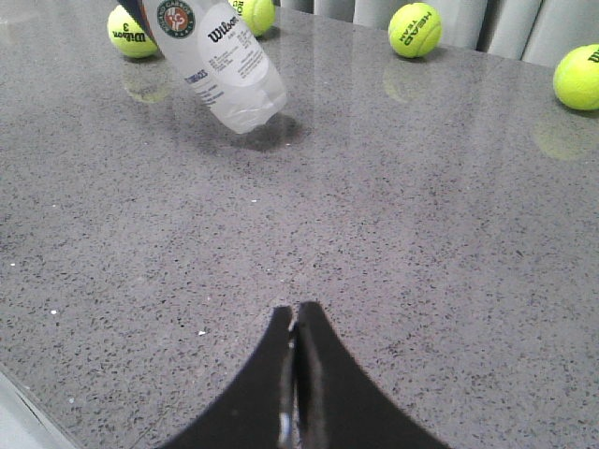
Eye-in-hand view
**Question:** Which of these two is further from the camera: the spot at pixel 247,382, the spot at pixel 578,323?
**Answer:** The spot at pixel 578,323.

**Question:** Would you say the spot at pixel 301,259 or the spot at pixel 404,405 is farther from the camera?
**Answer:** The spot at pixel 301,259.

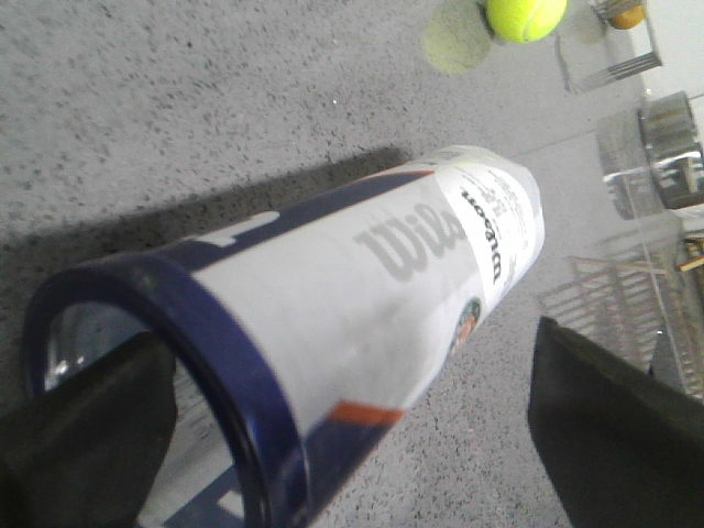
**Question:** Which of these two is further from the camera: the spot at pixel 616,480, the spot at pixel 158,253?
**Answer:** The spot at pixel 158,253.

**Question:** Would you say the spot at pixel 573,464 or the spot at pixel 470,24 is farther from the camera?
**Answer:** The spot at pixel 470,24.

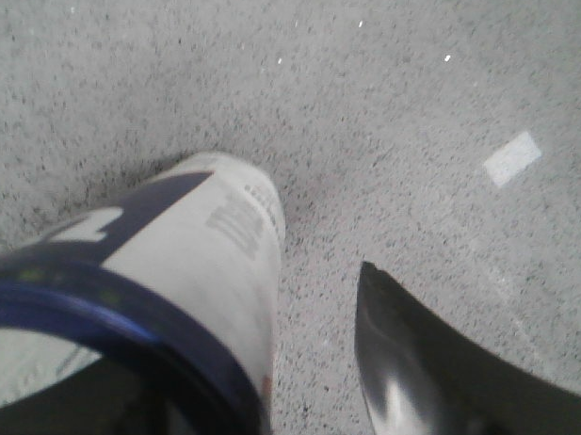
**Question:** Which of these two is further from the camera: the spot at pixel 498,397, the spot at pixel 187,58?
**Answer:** The spot at pixel 187,58.

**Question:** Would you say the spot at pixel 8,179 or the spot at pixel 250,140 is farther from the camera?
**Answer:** The spot at pixel 250,140.

